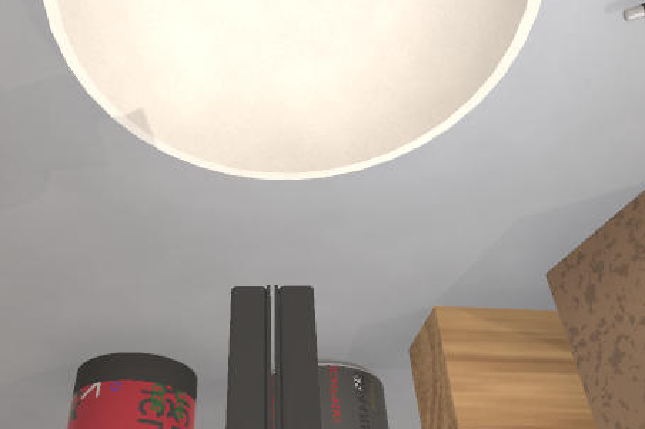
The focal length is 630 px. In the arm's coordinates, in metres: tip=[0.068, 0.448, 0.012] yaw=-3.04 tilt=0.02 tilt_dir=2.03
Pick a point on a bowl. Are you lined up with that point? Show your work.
Bowl: at (291, 2)
Spot straight below the gripper: (268, 49)
Offset right in the image ≈ 0.007 m
Offset up in the image ≈ 0.015 m
Image right, in the arm's axes = (cos(yaw), sin(yaw)) = (cos(-3.04), sin(-3.04)) = (-0.995, -0.101)
Image up, in the arm's axes = (-sin(yaw), cos(yaw)) = (0.101, -0.995)
Move = offset right × image right + offset up × image up = 0.007 × (-0.995, -0.101) + 0.015 × (0.101, -0.995) = (-0.005, -0.016) m
Goal = tip + move = (0.068, 0.448) + (-0.005, -0.016) = (0.063, 0.432) m
Distance to move = √((-0.005)² + (-0.016)²) = 0.017 m
Lined up (within 0.02 m)? 0.017 < 0.02, so yes
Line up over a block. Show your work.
Block: at (501, 389)
Spot straight below the gripper: (268, 49)
Offset right in the image ≈ 0.098 m
Offset up in the image ≈ -0.152 m
Image right, in the arm's axes = (cos(yaw), sin(yaw)) = (cos(-3.04), sin(-3.04)) = (-0.995, -0.101)
Image up, in the arm's axes = (-sin(yaw), cos(yaw)) = (0.101, -0.995)
Move = offset right × image right + offset up × image up = 0.098 × (-0.995, -0.101) + (-0.152) × (0.101, -0.995) = (-0.113, 0.141) m
Goal = tip + move = (0.068, 0.448) + (-0.113, 0.141) = (-0.045, 0.589) m
Distance to move = √((-0.113)² + 0.141²) = 0.181 m
Lined up before the move (within 0.02 m)? 0.181 ≥ 0.02, so no
